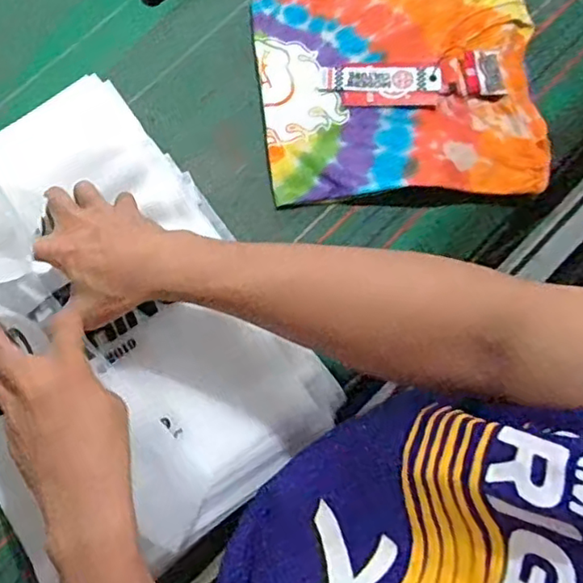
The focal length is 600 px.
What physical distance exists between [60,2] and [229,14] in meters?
0.183

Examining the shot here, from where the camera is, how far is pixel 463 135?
59.6cm

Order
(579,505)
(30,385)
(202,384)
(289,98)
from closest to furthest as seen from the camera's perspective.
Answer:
1. (579,505)
2. (30,385)
3. (202,384)
4. (289,98)

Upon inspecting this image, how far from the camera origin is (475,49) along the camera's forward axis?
609 mm

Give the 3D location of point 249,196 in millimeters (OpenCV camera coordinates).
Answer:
(-44, -95, 578)

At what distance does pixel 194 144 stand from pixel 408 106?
0.208m

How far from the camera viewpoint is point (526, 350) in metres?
0.359

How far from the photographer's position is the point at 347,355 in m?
0.427

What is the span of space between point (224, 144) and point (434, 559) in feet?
1.269

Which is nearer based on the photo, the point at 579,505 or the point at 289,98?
the point at 579,505

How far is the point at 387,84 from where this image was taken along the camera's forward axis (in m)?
0.593

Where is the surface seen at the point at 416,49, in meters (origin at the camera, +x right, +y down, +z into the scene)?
(0.120, -0.246, 0.616)

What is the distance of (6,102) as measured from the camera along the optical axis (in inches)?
22.36

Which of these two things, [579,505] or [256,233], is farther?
[256,233]

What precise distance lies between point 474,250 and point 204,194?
0.827ft

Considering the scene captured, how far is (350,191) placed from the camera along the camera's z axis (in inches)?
22.84

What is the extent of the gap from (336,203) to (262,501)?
26.8 centimetres

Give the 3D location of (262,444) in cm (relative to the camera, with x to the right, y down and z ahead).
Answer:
(-3.0, 12.3, 52.4)

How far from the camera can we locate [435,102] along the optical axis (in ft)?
1.954

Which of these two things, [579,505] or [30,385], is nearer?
[579,505]

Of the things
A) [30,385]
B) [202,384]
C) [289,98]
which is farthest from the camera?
[289,98]

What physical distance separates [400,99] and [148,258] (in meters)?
0.302

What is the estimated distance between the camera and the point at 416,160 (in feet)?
1.910
